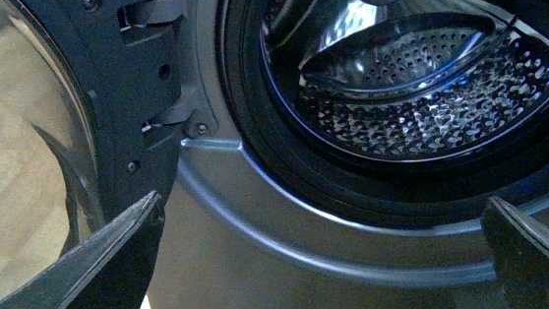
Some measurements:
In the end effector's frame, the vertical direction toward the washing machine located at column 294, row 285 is down.
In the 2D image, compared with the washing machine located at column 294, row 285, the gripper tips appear higher.
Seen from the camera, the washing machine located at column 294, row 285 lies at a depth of 46 cm.
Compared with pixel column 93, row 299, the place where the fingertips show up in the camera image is higher.
